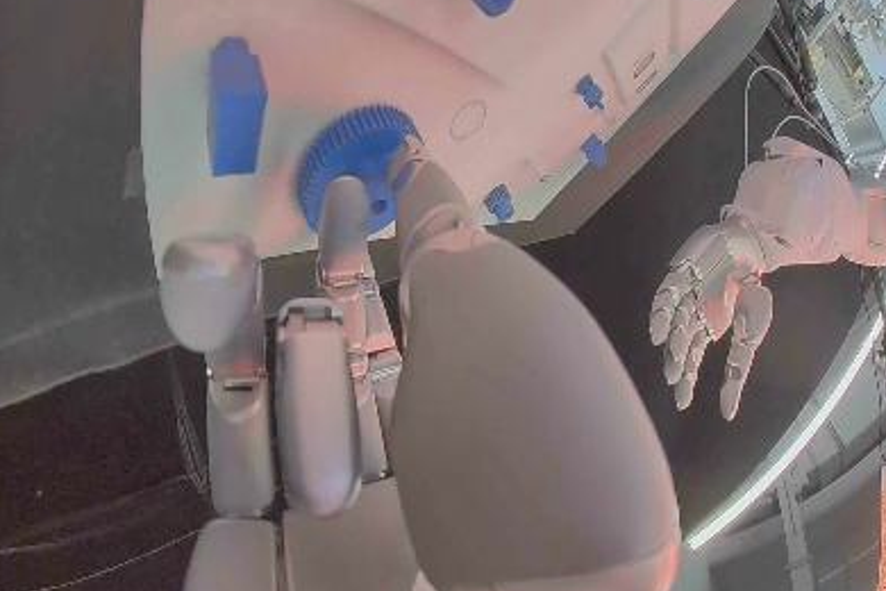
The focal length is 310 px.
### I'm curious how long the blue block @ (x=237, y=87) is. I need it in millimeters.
31 millimeters

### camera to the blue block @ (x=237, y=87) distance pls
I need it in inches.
2.3 inches

